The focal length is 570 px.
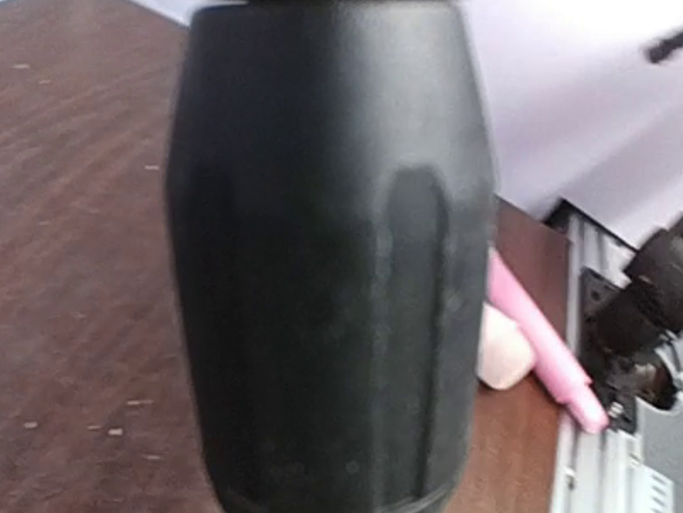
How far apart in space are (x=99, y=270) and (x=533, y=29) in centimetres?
50.1

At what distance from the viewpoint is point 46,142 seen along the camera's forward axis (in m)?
0.41

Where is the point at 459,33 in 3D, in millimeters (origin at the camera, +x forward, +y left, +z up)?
(46, -10, 19)

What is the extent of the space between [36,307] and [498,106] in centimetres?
53.0

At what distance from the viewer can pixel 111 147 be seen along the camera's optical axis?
1.441 feet

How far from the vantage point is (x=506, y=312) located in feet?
1.48

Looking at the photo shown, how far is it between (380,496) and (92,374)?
0.29 m

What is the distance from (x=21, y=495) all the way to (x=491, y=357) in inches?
12.33

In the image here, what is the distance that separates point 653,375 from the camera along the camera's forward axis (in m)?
0.50

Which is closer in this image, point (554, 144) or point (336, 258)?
point (336, 258)

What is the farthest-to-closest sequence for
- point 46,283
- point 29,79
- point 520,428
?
point 29,79, point 520,428, point 46,283

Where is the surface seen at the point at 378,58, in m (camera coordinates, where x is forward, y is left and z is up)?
(0.042, -0.003, 0.015)

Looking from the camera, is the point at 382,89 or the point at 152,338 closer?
the point at 382,89

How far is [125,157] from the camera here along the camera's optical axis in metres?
0.44

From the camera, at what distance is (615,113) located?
0.59m

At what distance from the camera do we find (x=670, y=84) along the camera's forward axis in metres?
0.55

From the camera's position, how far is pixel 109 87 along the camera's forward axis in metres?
0.49

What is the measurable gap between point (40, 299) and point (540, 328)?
36.9cm

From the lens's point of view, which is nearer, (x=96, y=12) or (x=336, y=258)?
(x=336, y=258)

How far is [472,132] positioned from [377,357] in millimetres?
21

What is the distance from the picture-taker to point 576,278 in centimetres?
57.7

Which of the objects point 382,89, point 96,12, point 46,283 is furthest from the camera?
point 96,12

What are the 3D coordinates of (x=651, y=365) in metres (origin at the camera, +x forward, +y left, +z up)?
(0.506, -0.308, -0.107)
